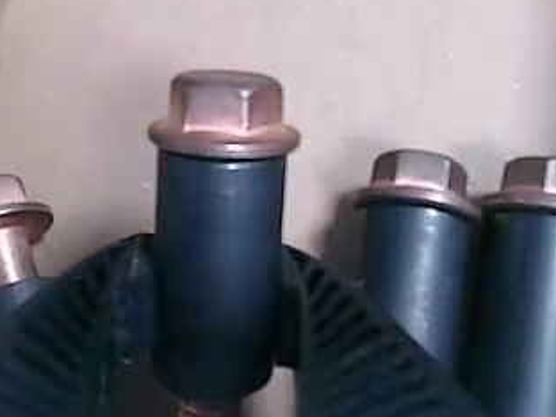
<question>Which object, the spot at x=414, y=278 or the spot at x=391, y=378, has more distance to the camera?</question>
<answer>the spot at x=414, y=278</answer>
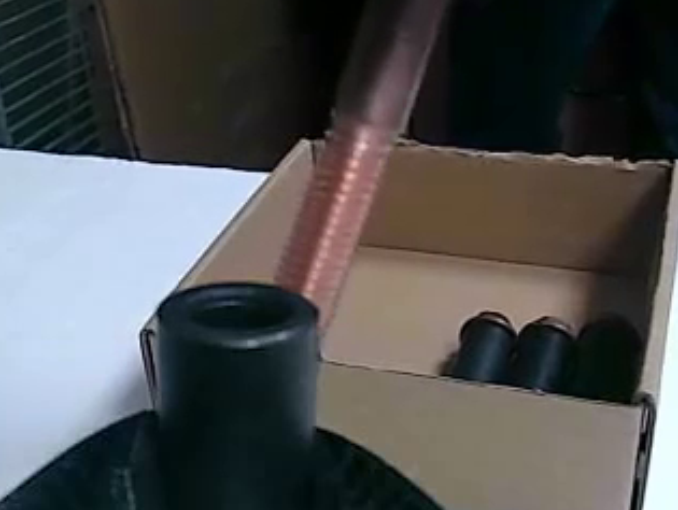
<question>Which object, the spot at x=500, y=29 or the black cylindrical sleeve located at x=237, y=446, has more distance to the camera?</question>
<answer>the spot at x=500, y=29</answer>
